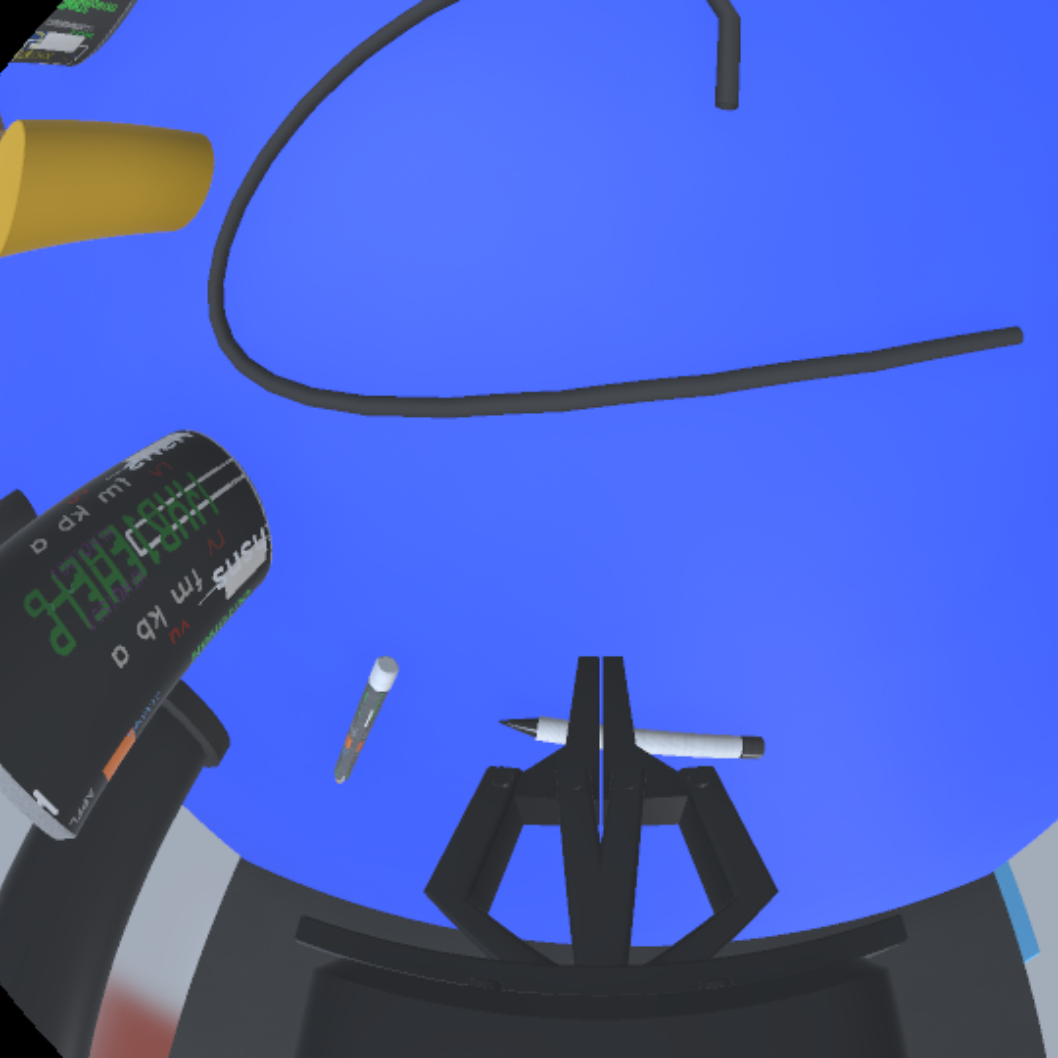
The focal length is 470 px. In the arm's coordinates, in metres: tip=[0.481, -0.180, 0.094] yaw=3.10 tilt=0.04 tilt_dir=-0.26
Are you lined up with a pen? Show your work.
Pen: pixel (653, 739)
Going straight down, the gripper lands at: (603, 621)
Error right in the image ≈ 0.019 m
Error up in the image ≈ -0.054 m
Image right, in the arm's axes = (cos(yaw), sin(yaw)) = (cos(3.10), sin(3.10)) = (-0.999, 0.042)
Image up, in the arm's axes = (-sin(yaw), cos(yaw)) = (-0.042, -0.999)
Move = error right * image right + error up * image up = 0.019 * (-0.999, 0.042) + (-0.054) * (-0.042, -0.999) = (-0.017, 0.055) m
Goal = tip + move = (0.481, -0.180) + (-0.017, 0.055) = (0.464, -0.125) m
Length of the move = sqrt((-0.017)^2 + 0.055^2) = 0.058 m
Lined up (within 0.02 m)? 0.058 >= 0.02, so no
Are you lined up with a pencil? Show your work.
Pencil: pixel (365, 714)
Going straight down, the gripper lands at: (603, 621)
Error right in the image ≈ -0.098 m
Error up in the image ≈ -0.051 m
Image right, in the arm's axes = (cos(yaw), sin(yaw)) = (cos(3.10), sin(3.10)) = (-0.999, 0.042)
Image up, in the arm's axes = (-sin(yaw), cos(yaw)) = (-0.042, -0.999)
Move = error right * image right + error up * image up = -0.098 * (-0.999, 0.042) + (-0.051) * (-0.042, -0.999) = (0.100, 0.047) m
Goal = tip + move = (0.481, -0.180) + (0.100, 0.047) = (0.581, -0.133) m
Length of the move = sqrt(0.100^2 + 0.047^2) = 0.110 m
Lined up (within 0.02 m)? 0.110 >= 0.02, so no
